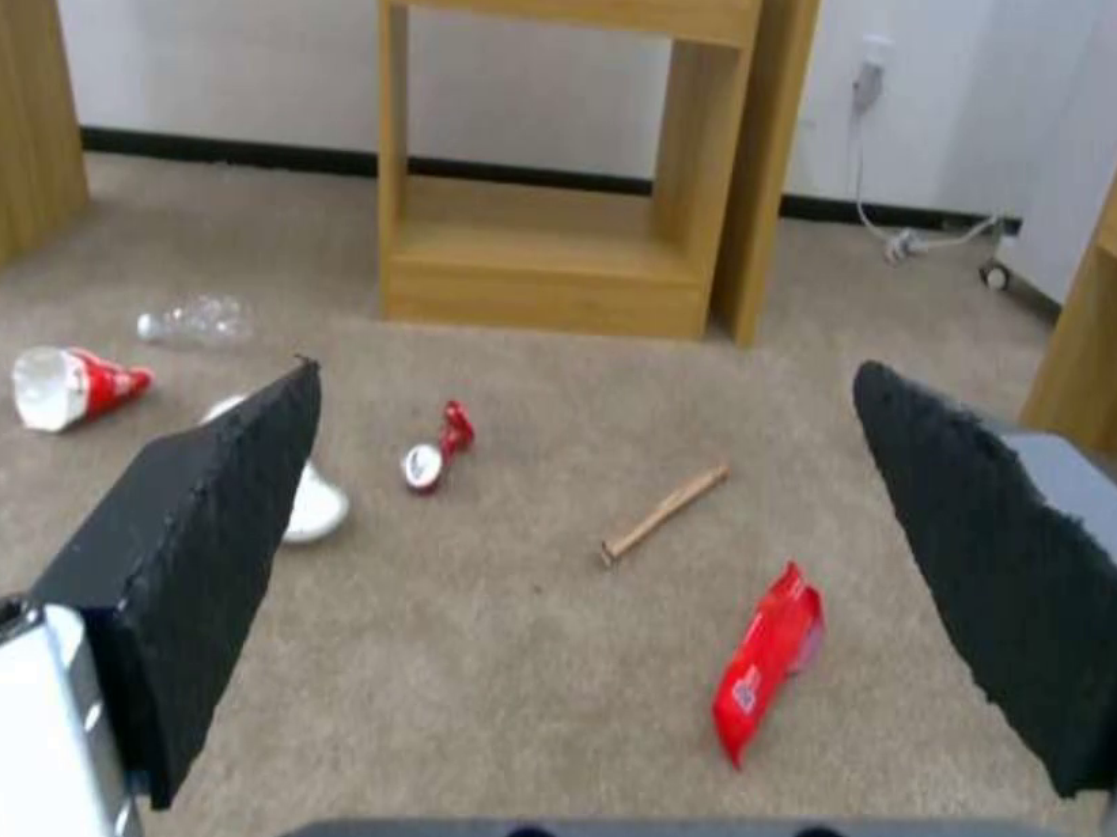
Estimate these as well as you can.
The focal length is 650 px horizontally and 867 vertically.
the red wrapper at 768,654 depth (mm):
655
object width the red wrapper at 768,654 (mm):
57
